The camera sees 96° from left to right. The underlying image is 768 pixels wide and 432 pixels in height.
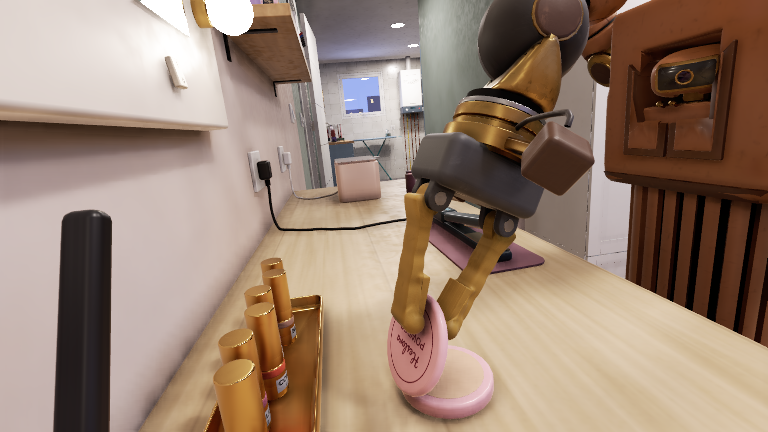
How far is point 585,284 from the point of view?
41.3 centimetres

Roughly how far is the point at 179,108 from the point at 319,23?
4.67m

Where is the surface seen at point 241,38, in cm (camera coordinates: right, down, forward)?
(-28.0, -34.9, 68.3)

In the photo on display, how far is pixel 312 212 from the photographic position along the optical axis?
956mm

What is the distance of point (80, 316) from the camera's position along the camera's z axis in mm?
85

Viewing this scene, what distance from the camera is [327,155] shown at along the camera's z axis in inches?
156.53

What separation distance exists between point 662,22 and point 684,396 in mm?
673

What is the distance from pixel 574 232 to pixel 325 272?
1.69 meters

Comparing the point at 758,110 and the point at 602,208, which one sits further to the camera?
the point at 602,208

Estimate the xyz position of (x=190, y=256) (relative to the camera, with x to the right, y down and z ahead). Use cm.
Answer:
(-21.5, 4.5, 38.6)

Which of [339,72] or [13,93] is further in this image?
[339,72]

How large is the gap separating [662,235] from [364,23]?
182.55 inches

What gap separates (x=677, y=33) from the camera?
0.60 m

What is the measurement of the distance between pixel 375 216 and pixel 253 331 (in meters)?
0.60

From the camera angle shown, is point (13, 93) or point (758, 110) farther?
point (758, 110)

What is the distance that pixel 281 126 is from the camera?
1.28m

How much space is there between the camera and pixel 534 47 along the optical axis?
0.21 metres

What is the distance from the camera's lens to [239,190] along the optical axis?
0.62m

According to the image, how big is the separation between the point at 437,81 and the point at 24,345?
11.836ft

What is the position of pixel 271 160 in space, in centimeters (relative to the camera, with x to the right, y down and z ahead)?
(-31.8, -15.7, 98.1)

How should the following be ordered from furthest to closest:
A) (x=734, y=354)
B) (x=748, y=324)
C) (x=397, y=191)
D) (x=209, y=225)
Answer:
(x=397, y=191)
(x=748, y=324)
(x=209, y=225)
(x=734, y=354)

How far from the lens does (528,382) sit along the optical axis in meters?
0.27

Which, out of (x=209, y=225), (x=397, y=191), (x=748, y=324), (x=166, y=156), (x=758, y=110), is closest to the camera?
(x=166, y=156)
